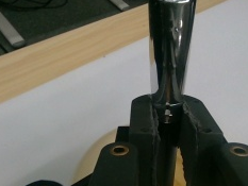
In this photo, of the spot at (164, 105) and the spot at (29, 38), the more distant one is the spot at (29, 38).
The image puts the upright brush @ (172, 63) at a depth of 0.088 m.
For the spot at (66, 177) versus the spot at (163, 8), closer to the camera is the spot at (163, 8).
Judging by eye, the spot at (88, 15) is 1.591 m from the camera.
